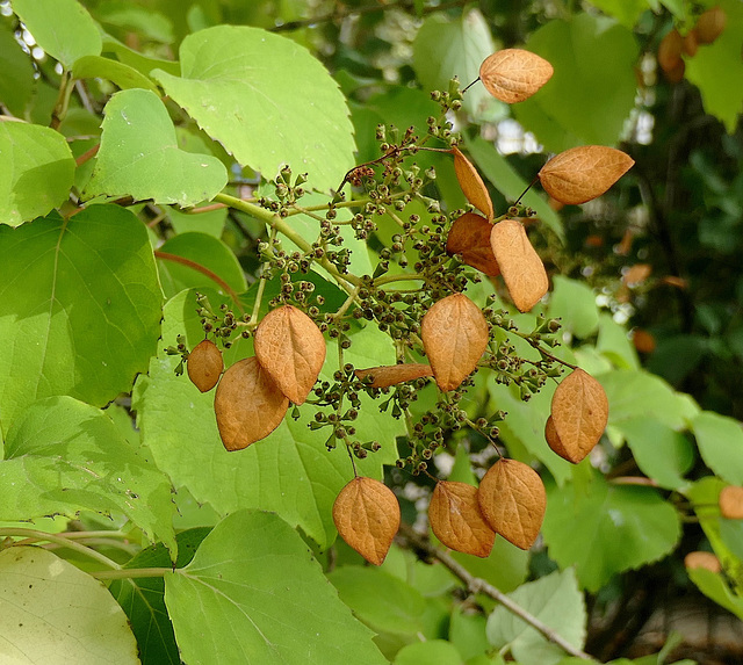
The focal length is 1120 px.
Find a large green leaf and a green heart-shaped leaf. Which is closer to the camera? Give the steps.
Large green leaf: pixel (268, 460), depth ~ 42.8 cm
Green heart-shaped leaf: pixel (150, 156), depth ~ 38.3 cm
Depths: 38.3 < 42.8
Answer: green heart-shaped leaf
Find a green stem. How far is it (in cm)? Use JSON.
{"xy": [288, 235], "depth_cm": 40.0}
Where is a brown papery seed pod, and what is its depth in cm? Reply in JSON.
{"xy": [290, 351], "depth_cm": 33.7}
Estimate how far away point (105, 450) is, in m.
0.381
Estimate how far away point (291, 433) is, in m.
0.433
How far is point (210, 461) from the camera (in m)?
0.418
